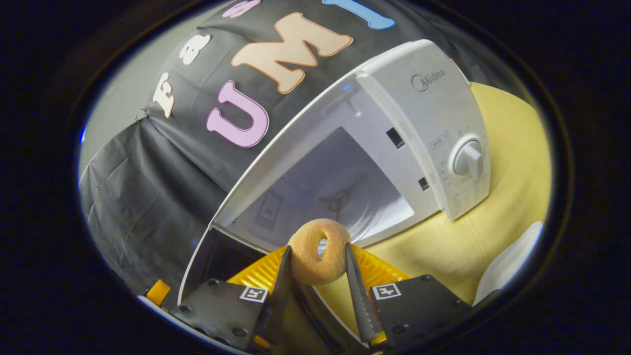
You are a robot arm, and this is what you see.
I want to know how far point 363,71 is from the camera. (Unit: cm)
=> 8
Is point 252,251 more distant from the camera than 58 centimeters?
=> No
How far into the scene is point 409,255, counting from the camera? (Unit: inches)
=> 8
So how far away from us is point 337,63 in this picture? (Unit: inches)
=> 15
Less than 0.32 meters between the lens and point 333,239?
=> Yes
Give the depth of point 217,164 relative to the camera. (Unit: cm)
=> 68
